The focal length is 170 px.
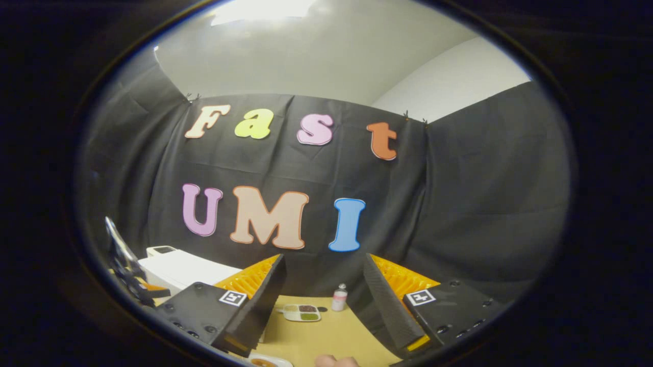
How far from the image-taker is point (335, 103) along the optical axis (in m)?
0.93

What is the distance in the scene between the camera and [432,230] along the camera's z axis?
68.3cm

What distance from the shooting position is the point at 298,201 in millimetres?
763

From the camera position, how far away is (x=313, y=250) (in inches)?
28.88

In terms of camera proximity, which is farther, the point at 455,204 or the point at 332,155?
the point at 332,155

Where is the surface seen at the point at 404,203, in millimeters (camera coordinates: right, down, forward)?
(405, 96, 795)

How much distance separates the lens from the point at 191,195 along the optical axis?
2.177 feet

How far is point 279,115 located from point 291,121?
0.09 meters

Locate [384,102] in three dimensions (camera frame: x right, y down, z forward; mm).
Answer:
(722, -1212, 1718)

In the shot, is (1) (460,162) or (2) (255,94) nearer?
(1) (460,162)

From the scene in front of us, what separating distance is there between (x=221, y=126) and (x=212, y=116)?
0.14m

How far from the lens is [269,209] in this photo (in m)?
0.73

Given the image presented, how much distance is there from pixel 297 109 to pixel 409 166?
770 mm

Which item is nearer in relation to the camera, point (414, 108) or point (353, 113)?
point (353, 113)

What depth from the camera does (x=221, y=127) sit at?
769 mm

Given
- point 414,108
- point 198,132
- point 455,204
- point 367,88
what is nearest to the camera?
point 455,204

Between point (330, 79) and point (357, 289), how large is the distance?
2.39 m

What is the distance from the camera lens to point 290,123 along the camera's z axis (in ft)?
2.80

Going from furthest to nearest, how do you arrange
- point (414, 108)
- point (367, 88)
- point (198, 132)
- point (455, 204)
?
point (367, 88), point (414, 108), point (198, 132), point (455, 204)

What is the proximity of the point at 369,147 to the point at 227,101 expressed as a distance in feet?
3.27

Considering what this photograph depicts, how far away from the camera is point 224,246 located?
0.66 m

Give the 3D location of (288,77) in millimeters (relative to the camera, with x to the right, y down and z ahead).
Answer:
(-505, -1605, 1605)

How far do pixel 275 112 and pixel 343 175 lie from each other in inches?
23.39
